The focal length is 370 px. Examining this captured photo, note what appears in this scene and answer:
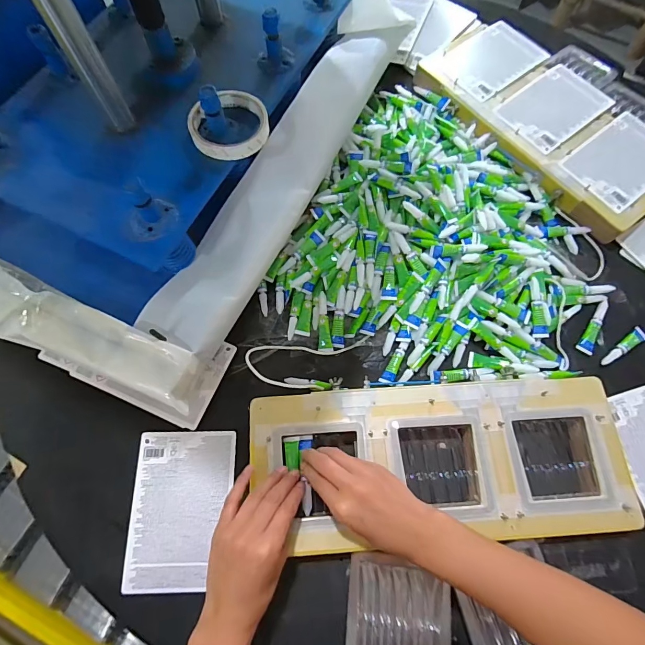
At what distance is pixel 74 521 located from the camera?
43.3 cm

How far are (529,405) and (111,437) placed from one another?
506 millimetres

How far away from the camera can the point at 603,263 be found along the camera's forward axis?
0.549 meters

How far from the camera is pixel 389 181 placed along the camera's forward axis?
0.527 metres

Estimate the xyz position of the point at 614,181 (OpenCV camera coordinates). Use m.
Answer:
(0.430, -0.207, 0.550)

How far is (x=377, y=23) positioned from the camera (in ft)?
1.839

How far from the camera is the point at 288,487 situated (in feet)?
1.268

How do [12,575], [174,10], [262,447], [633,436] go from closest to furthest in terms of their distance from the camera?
[262,447] → [633,436] → [174,10] → [12,575]

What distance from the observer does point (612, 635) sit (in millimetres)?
287

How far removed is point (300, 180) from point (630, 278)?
49.8cm

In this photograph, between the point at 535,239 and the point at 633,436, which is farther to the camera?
the point at 535,239

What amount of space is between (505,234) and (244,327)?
0.393 m

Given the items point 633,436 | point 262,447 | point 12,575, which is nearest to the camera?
point 262,447

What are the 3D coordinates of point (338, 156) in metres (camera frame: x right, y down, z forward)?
(0.026, -0.260, 0.587)

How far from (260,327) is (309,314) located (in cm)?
7.0

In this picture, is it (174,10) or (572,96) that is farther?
(572,96)

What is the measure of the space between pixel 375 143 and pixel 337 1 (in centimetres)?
18.9

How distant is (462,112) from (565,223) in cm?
24.5

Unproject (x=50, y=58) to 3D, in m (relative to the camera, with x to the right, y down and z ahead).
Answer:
(-0.313, -0.305, 0.432)

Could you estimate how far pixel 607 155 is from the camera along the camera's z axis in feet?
1.844

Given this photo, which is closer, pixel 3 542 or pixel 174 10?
pixel 174 10

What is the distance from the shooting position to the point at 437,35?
680 mm

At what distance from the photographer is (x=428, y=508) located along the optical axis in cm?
36.2
